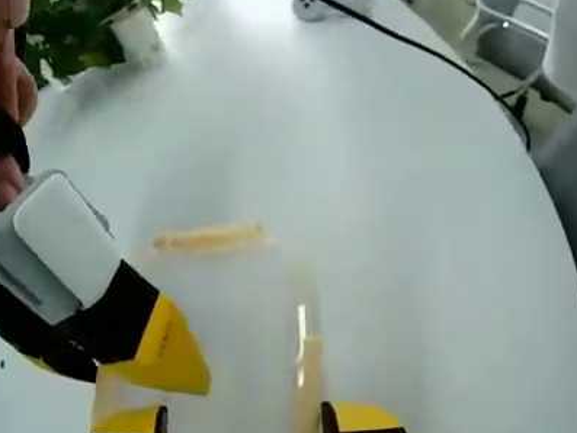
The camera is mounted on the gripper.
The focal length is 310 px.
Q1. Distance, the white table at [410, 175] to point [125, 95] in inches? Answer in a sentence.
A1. From the white table at [410, 175] to point [125, 95] it is 17.8 inches.

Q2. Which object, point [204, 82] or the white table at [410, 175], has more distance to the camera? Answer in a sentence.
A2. Checking point [204, 82] against the white table at [410, 175], the farther from the camera turns out to be point [204, 82].

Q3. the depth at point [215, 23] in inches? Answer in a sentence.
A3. Measured from the camera, point [215, 23] is 21.4 inches away.

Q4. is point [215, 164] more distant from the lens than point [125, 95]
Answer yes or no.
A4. no

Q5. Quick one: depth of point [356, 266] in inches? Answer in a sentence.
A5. The z-distance from the camera to point [356, 266] is 8.4 inches.

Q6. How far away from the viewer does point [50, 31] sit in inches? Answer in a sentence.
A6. From the lens, point [50, 31] is about 13.1 inches away.

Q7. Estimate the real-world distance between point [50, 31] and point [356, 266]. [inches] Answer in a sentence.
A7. The real-world distance between point [50, 31] and point [356, 266] is approximately 22.6 inches.

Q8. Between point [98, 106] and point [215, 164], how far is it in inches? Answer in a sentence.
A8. The direct distance between point [215, 164] and point [98, 106] works out to 13.4 inches.

